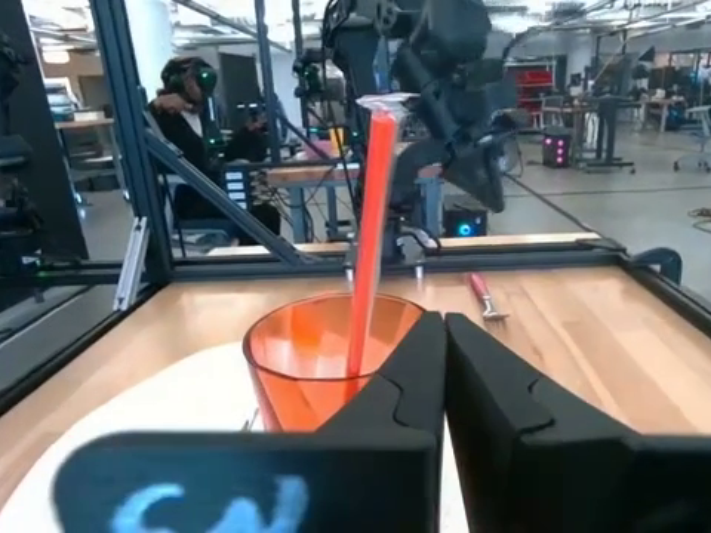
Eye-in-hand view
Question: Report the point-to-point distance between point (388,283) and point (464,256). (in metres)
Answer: 0.14 m.

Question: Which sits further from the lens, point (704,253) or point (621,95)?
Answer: Point (621,95).

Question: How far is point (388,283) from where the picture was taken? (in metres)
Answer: 0.72 m.

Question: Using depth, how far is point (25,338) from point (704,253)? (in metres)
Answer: 3.92 m.

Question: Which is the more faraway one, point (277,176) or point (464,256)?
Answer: Point (277,176).

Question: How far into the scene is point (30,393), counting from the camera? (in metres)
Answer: 0.52 m.

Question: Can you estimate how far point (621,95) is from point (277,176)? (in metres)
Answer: 3.83 m.

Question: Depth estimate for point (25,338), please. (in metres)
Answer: 2.58 m.

